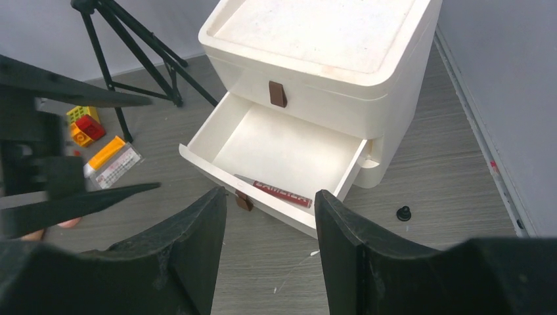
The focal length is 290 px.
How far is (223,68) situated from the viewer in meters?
0.41

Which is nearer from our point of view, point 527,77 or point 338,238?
point 338,238

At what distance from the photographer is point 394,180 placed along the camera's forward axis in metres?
0.48

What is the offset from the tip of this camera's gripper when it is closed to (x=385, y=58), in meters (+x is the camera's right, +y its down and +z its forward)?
(0.114, -0.121, 0.133)

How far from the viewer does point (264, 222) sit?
50.2 cm

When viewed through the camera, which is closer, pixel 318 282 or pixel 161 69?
pixel 318 282

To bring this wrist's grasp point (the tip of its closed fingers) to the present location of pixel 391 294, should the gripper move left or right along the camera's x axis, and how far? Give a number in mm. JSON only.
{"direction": "right", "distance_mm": 26}

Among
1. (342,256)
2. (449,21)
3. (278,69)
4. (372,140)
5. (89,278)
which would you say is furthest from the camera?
(449,21)

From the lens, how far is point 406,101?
38.5 cm

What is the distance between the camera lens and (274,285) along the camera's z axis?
1.461ft

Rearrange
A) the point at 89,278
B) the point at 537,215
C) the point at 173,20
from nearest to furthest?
the point at 89,278, the point at 537,215, the point at 173,20

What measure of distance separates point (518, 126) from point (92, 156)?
2.831 feet

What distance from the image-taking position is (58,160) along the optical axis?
258mm

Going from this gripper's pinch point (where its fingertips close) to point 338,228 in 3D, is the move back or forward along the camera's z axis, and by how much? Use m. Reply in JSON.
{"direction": "back", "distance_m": 0.055}

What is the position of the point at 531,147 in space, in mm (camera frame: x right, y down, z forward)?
(365, -20, 400)

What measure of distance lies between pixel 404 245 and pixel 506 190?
0.49 m

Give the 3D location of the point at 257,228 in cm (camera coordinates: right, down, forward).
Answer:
(-3.2, 11.8, 50.0)

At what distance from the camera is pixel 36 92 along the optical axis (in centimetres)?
22.3

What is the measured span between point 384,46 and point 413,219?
0.27m

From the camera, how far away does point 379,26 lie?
321 mm

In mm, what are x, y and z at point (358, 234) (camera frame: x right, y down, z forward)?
(25, 22, 85)

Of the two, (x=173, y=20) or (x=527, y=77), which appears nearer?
(x=527, y=77)

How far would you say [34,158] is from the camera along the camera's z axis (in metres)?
0.24

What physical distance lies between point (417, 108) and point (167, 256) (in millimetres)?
566

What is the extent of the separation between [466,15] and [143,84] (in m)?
0.78

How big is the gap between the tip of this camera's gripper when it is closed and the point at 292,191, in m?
0.28

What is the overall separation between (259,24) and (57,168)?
29.0 centimetres
